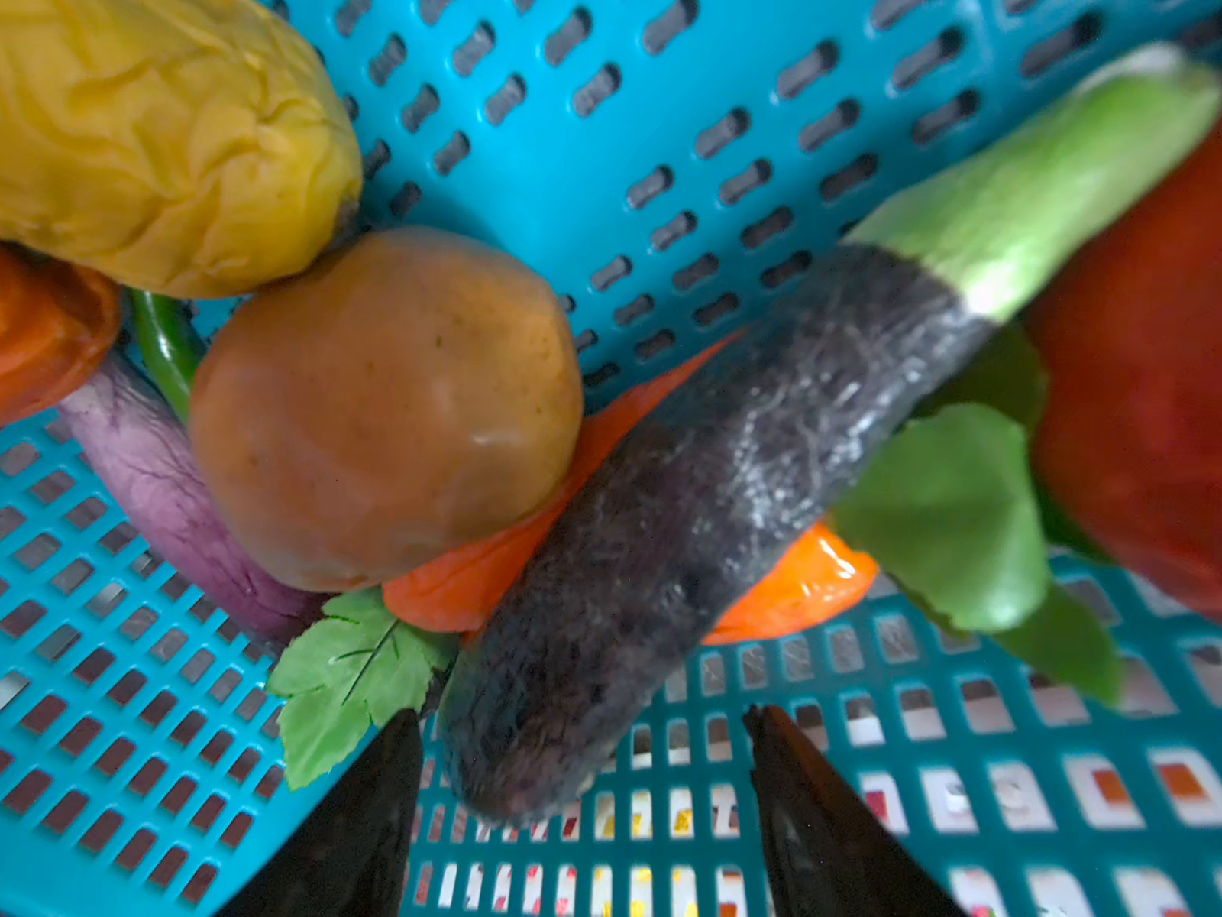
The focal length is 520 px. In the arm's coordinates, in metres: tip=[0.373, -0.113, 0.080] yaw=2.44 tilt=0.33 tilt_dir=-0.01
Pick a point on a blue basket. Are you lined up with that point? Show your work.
Blue basket: pixel (650, 119)
Where the gripper would land: (576, 739)
Gap right in the picture ≈ -0.004 m
Gap up in the picture ≈ 0.083 m
Picture right, in the arm's axes = (cos(yaw), sin(yaw)) = (cos(2.44), sin(2.44)) = (-0.764, 0.645)
Picture up, in the arm's axes = (-sin(yaw), cos(yaw)) = (-0.645, -0.764)
Move = gap right × picture right + gap up × picture up = -0.004 × (-0.764, 0.645) + 0.083 × (-0.645, -0.764) = (-0.050, -0.066) m
Target = tip + move = (0.373, -0.113) + (-0.050, -0.066) = (0.323, -0.179) m
Length of the move = √((-0.050)² + (-0.066)²) = 0.083 m
Lined up (within 0.02 m)? 0.083 ≥ 0.02, so no
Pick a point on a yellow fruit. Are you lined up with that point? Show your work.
Yellow fruit: pixel (95, 134)
Where the gripper would land: (576, 739)
Gap right in the picture ≈ -0.066 m
Gap up in the picture ≈ 0.086 m
Picture right, in the arm's axes = (cos(yaw), sin(yaw)) = (cos(2.44), sin(2.44)) = (-0.764, 0.645)
Picture up, in the arm's axes = (-sin(yaw), cos(yaw)) = (-0.645, -0.764)
Move = gap right × picture right + gap up × picture up = -0.066 × (-0.764, 0.645) + 0.086 × (-0.645, -0.764) = (-0.005, -0.108) m
Target = tip + move = (0.373, -0.113) + (-0.005, -0.108) = (0.368, -0.221) m
Length of the move = √((-0.005)² + (-0.108)²) = 0.108 m
Lined up (within 0.02 m)? 0.108 ≥ 0.02, so no
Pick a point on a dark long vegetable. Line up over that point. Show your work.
Dark long vegetable: pixel (715, 491)
Where the gripper would land: (576, 739)
Gap right in the picture ≈ 0.015 m
Gap up in the picture ≈ 0.048 m
Picture right, in the arm's axes = (cos(yaw), sin(yaw)) = (cos(2.44), sin(2.44)) = (-0.764, 0.645)
Picture up, in the arm's axes = (-sin(yaw), cos(yaw)) = (-0.645, -0.764)
Move = gap right × picture right + gap up × picture up = 0.015 × (-0.764, 0.645) + 0.048 × (-0.645, -0.764) = (-0.042, -0.027) m
Target = tip + move = (0.373, -0.113) + (-0.042, -0.027) = (0.331, -0.140) m
Length of the move = √((-0.042)² + (-0.027)²) = 0.050 m
Already lined up (within 0.02 m)? 0.050 ≥ 0.02, so no
